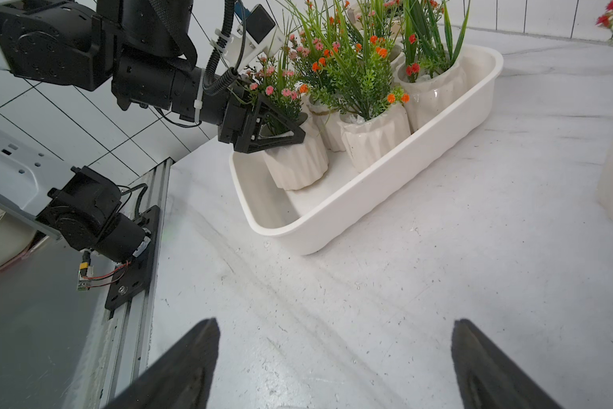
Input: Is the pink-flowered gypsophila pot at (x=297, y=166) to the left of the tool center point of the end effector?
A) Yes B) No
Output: A) Yes
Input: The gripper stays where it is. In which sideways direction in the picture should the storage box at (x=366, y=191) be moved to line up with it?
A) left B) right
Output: A) left
